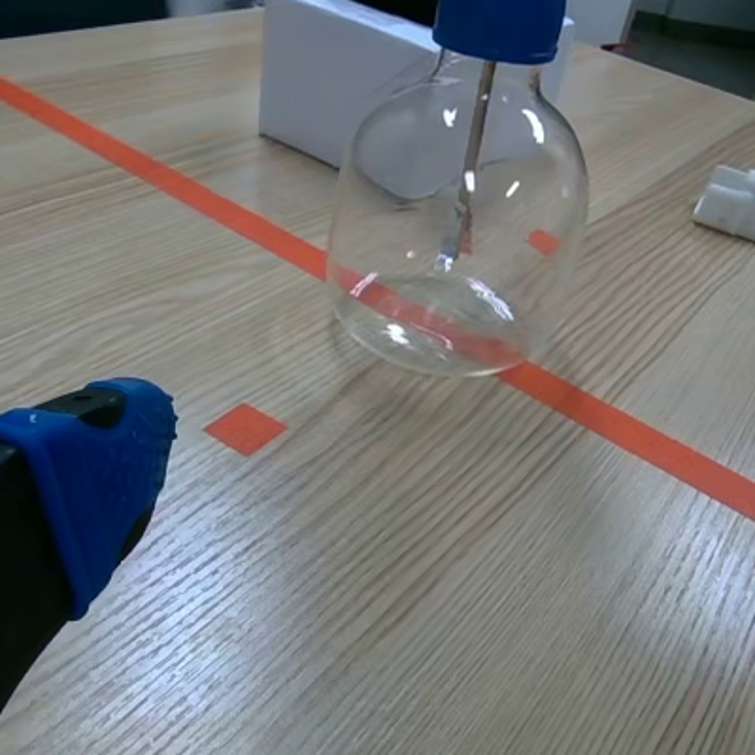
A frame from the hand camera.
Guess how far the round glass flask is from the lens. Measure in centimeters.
24.4 centimeters
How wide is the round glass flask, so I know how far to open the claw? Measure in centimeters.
8.6 centimeters
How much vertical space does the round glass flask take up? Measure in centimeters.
10.1 centimeters
